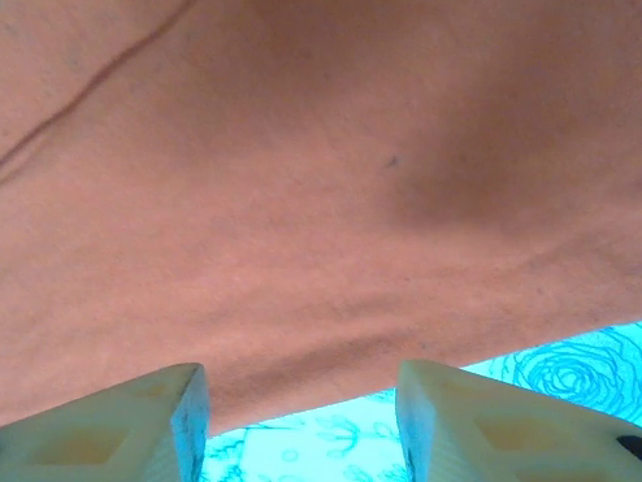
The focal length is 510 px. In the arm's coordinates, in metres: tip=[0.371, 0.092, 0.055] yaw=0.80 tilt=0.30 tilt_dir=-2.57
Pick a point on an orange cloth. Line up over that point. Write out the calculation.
Orange cloth: pixel (294, 135)
Going straight down, the gripper lands at: (347, 270)
Error right in the picture ≈ -0.014 m
Error up in the picture ≈ 0.036 m
Picture right, in the arm's axes = (cos(yaw), sin(yaw)) = (cos(0.80), sin(0.80)) = (0.697, 0.717)
Picture up, in the arm's axes = (-sin(yaw), cos(yaw)) = (-0.717, 0.697)
Move = error right * picture right + error up * picture up = -0.014 * (0.697, 0.717) + 0.036 * (-0.717, 0.697) = (-0.036, 0.015) m
Goal = tip + move = (0.371, 0.092) + (-0.036, 0.015) = (0.335, 0.107) m
Distance to move = sqrt((-0.036)^2 + 0.015^2) = 0.039 m
Lined up already (within 0.02 m)? 0.039 >= 0.02, so no
